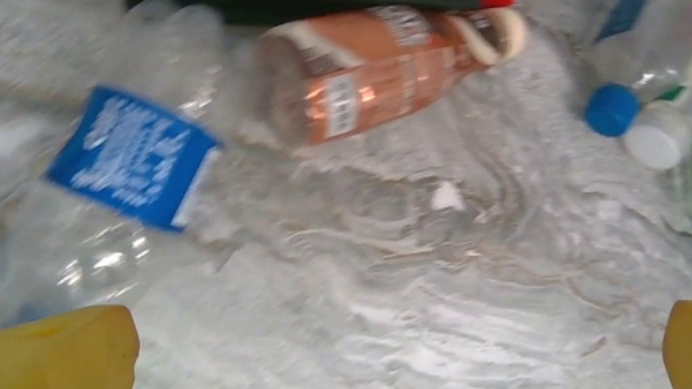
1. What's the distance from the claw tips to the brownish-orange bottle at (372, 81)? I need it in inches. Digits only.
6.1
